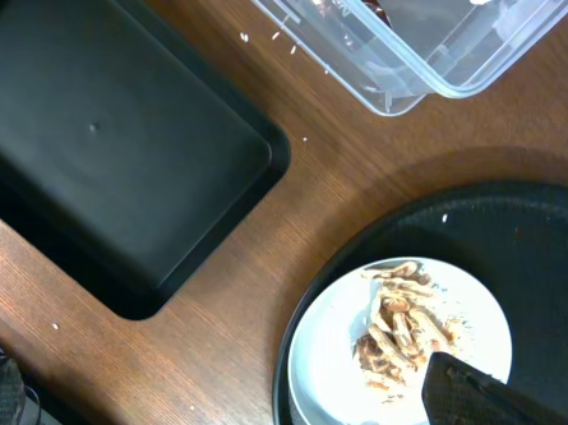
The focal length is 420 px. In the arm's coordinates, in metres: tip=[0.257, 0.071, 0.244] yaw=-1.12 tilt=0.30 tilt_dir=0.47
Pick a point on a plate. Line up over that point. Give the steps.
Plate: pixel (329, 382)
Going straight down, the gripper lands at: (228, 223)
Offset right in the picture ≈ 0.092 m
Offset up in the picture ≈ -0.141 m
Picture right, in the arm's axes = (cos(yaw), sin(yaw)) = (cos(-1.12), sin(-1.12)) = (0.436, -0.900)
Picture up, in the arm's axes = (-sin(yaw), cos(yaw)) = (0.900, 0.436)
Move = offset right × picture right + offset up × picture up = 0.092 × (0.436, -0.900) + (-0.141) × (0.900, 0.436) = (-0.087, -0.144) m
New position = tip + move = (0.257, 0.071) + (-0.087, -0.144) = (0.170, -0.073) m
Length of the move = √((-0.087)² + (-0.144)²) = 0.168 m
Lined up before the move (within 0.02 m)? 0.168 ≥ 0.02, so no
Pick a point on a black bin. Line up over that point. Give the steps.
Black bin: pixel (93, 141)
Going straight down, the gripper lands at: (228, 223)
Offset right in the picture ≈ -0.110 m
Offset up in the picture ≈ 0.067 m
Picture right, in the arm's axes = (cos(yaw), sin(yaw)) = (cos(-1.12), sin(-1.12)) = (0.436, -0.900)
Picture up, in the arm's axes = (-sin(yaw), cos(yaw)) = (0.900, 0.436)
Move = offset right × picture right + offset up × picture up = -0.110 × (0.436, -0.900) + 0.067 × (0.900, 0.436) = (0.012, 0.128) m
New position = tip + move = (0.257, 0.071) + (0.012, 0.128) = (0.269, 0.199) m
Length of the move = √(0.012² + 0.128²) = 0.129 m
Lined up before the move (within 0.02 m)? 0.129 ≥ 0.02, so no
